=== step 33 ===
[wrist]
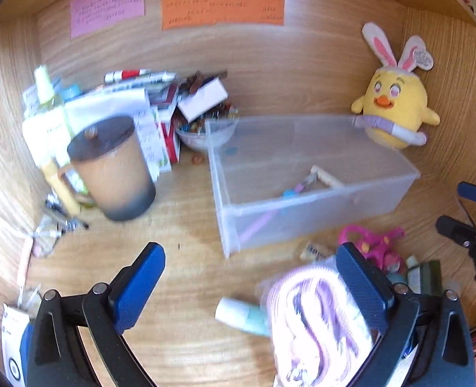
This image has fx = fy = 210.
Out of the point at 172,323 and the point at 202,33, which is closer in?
Between the point at 172,323 and the point at 202,33, the lens is nearest to the point at 172,323.
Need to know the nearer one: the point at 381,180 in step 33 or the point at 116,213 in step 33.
Of the two, the point at 381,180 in step 33 and the point at 116,213 in step 33, the one nearest the camera is the point at 381,180 in step 33.
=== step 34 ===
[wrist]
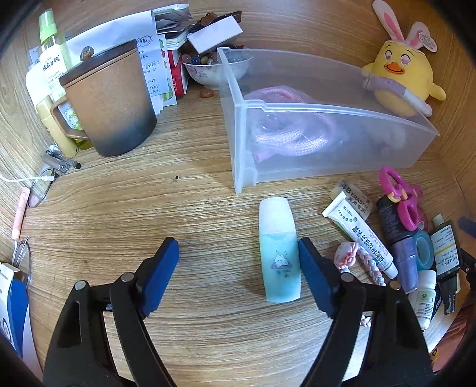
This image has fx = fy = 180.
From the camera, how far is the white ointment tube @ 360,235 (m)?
Looking through the camera, the white ointment tube @ 360,235 is about 0.112 m away.
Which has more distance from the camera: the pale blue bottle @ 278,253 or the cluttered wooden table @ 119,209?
Of the cluttered wooden table @ 119,209 and the pale blue bottle @ 278,253, the more remote from the camera is the cluttered wooden table.
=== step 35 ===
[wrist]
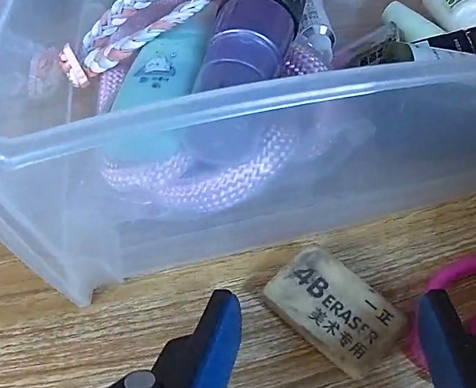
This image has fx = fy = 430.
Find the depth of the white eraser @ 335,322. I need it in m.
In this image, the depth of the white eraser @ 335,322 is roughly 0.119 m.
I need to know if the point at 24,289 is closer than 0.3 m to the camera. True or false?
true
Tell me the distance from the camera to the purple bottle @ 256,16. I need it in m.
From the lens, the purple bottle @ 256,16 is about 0.108 m away.
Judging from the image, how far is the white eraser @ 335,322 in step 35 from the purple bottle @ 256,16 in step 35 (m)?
The direct distance between the white eraser @ 335,322 in step 35 and the purple bottle @ 256,16 in step 35 works out to 0.090 m.
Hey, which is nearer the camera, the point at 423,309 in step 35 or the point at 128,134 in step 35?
Of the point at 423,309 in step 35 and the point at 128,134 in step 35, the shallower in depth is the point at 128,134 in step 35.
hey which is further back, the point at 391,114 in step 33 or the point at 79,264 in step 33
Checking the point at 391,114 in step 33 against the point at 79,264 in step 33, the farther from the camera turns out to be the point at 391,114 in step 33.
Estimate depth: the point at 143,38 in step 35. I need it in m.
The point at 143,38 in step 35 lies at roughly 0.123 m from the camera.
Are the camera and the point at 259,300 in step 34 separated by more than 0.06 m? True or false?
true
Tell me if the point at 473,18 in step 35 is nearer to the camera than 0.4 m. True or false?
true
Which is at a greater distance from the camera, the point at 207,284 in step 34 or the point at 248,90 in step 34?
Between the point at 207,284 in step 34 and the point at 248,90 in step 34, the more distant from the lens is the point at 248,90 in step 34.
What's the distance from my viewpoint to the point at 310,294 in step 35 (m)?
Measured from the camera, the point at 310,294 in step 35 is 0.125 m away.
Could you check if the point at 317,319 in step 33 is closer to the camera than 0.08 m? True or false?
false
